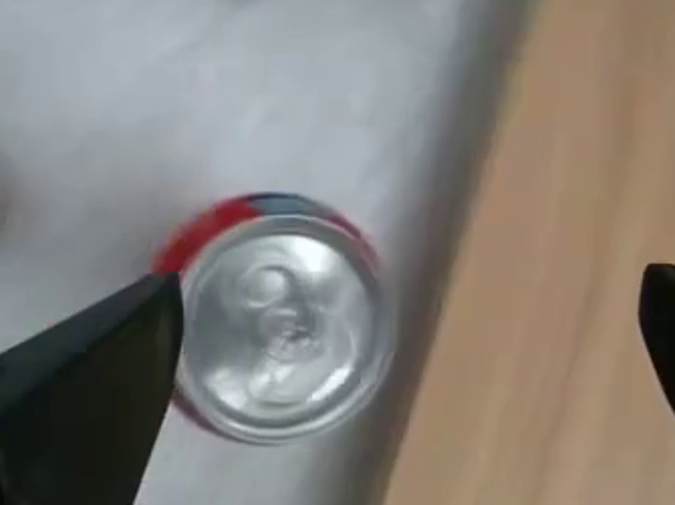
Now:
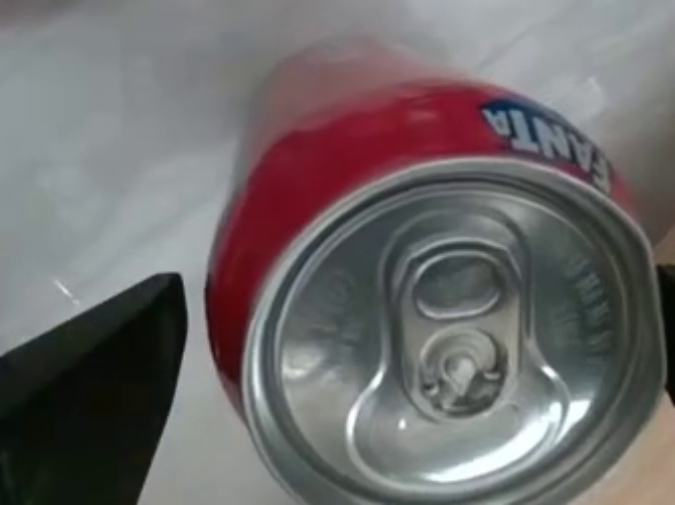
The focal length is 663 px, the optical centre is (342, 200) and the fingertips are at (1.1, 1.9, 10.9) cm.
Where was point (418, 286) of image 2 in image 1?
[248, 293]
